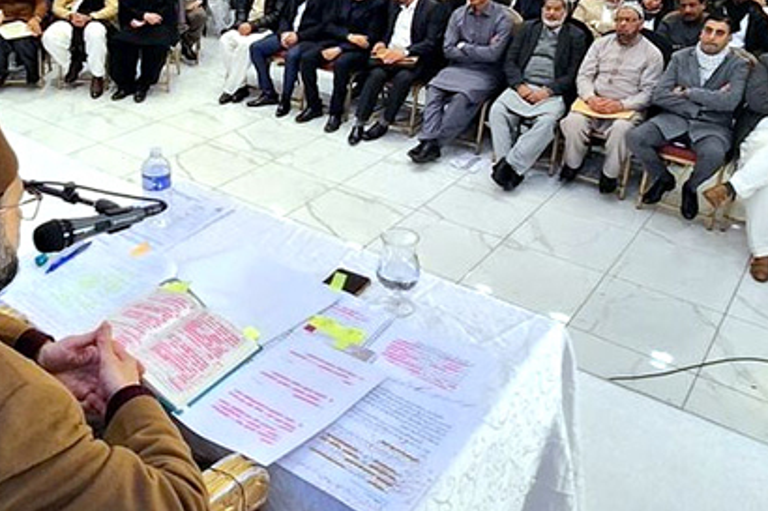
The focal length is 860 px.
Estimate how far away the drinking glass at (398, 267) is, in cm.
201.0
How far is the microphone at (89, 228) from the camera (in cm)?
181.0
